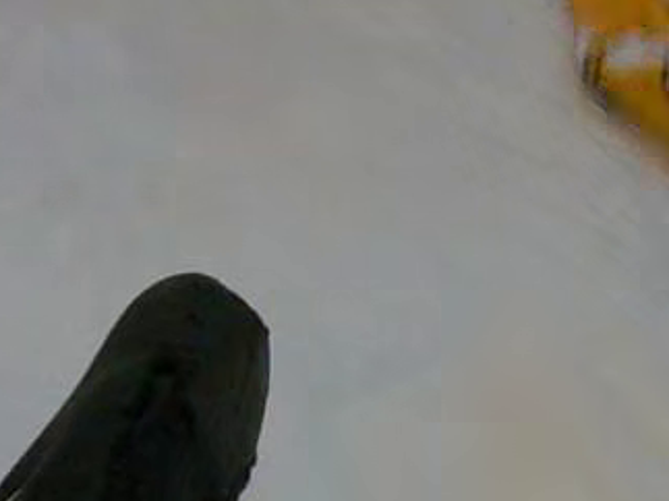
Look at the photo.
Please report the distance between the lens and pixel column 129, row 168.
Around 40.5 cm.
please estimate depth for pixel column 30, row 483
Estimated at 6.9 cm.
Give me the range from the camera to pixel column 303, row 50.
51.3 cm or so.
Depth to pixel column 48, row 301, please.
Estimated at 33.7 cm.
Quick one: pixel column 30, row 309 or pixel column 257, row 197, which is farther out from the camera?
Pixel column 257, row 197 lies farther out.
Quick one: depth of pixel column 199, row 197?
Roughly 39.6 cm.
